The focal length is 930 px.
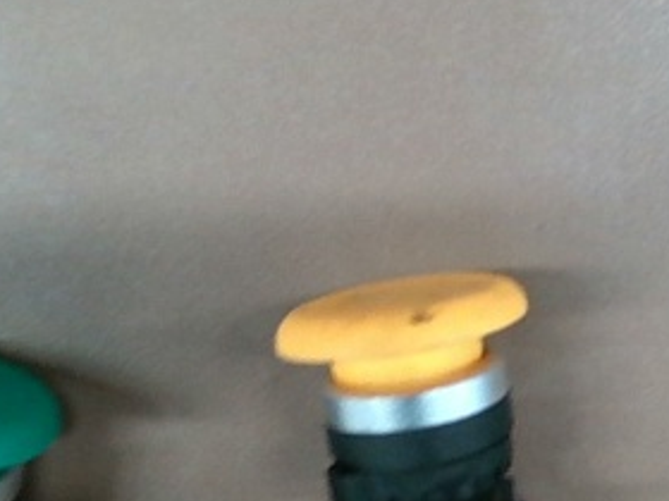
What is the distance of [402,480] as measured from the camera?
0.136 meters

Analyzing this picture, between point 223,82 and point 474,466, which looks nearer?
point 474,466

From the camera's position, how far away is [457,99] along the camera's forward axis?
157mm

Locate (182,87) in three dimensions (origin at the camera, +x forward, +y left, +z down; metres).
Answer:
(0.163, 0.025, -0.027)

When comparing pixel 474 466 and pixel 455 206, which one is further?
pixel 455 206

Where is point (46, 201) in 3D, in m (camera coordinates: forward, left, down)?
(0.169, 0.050, -0.008)

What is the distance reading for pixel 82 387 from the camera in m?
0.173

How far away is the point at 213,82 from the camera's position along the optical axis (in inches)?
6.37

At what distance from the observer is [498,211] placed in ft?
0.519

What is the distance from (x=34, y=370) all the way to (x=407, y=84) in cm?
8.5

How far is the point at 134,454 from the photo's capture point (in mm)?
174

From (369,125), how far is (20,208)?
64mm

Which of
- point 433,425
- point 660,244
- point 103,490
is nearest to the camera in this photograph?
point 433,425

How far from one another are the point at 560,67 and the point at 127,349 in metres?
0.091

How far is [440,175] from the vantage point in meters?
0.159

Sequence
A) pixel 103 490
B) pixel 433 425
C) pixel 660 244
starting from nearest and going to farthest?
pixel 433 425 < pixel 660 244 < pixel 103 490

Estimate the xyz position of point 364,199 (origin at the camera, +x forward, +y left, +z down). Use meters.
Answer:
(0.161, -0.005, -0.009)

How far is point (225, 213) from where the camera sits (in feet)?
0.541

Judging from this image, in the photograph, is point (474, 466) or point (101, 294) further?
point (101, 294)

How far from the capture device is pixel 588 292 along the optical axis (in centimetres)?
15.8

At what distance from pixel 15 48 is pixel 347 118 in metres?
0.058

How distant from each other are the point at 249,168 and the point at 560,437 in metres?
0.073

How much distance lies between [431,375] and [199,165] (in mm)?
57
